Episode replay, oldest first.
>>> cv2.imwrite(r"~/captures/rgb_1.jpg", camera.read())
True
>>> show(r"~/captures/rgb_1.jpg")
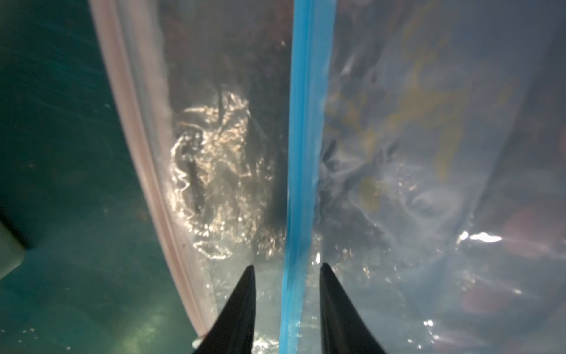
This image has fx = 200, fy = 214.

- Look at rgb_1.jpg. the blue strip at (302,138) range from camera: 74 mm
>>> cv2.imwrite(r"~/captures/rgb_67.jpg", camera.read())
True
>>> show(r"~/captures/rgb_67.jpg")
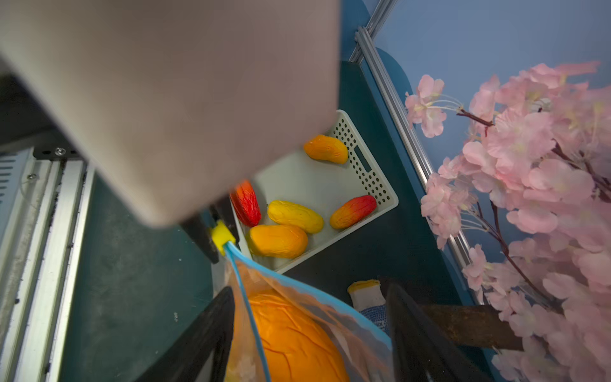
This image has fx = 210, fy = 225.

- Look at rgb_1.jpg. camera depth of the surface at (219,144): 78 mm
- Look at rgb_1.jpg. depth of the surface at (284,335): 130 mm
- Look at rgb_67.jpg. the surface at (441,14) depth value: 525 mm
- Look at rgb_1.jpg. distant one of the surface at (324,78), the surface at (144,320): The surface at (144,320)
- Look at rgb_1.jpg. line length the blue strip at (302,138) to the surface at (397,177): 41 mm
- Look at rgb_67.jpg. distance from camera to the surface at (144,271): 350 mm
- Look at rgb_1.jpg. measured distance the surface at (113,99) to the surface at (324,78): 78 mm
